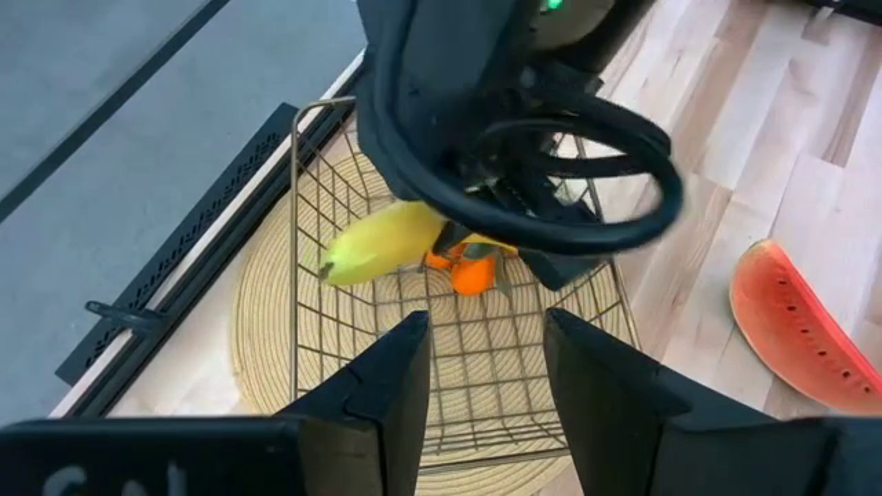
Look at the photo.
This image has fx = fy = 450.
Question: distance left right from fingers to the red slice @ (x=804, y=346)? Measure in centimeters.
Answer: 27.4 right

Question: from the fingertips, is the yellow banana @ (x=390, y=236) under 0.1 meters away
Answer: Nope.

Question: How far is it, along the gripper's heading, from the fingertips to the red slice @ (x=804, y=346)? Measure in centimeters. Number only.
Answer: 20.9

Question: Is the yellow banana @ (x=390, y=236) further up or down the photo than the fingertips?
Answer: Up.

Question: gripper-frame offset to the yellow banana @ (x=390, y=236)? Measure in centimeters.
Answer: 4.5 left, 3.2 down, 17.4 forward

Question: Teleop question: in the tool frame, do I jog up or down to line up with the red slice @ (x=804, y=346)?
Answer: down

